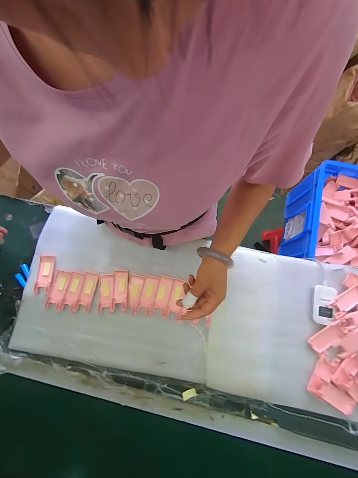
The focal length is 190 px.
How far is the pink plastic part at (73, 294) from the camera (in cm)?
50.5
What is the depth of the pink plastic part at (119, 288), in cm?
50.4
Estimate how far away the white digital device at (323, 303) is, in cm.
48.8
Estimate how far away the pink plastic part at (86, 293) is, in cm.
50.3
